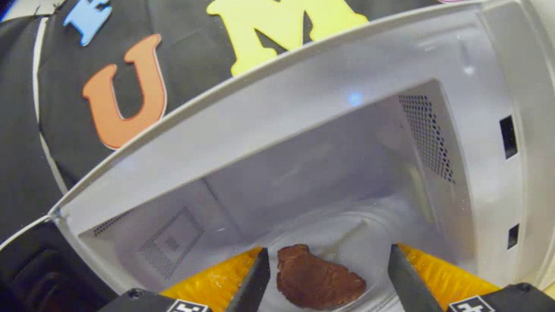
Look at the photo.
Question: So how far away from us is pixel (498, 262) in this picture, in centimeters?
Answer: 9.9

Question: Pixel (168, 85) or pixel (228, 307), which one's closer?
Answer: pixel (228, 307)

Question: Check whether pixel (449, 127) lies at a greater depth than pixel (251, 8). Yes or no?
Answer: No.

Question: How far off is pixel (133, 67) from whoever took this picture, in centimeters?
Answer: 55.2

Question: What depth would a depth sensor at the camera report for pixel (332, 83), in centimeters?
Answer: 8.9

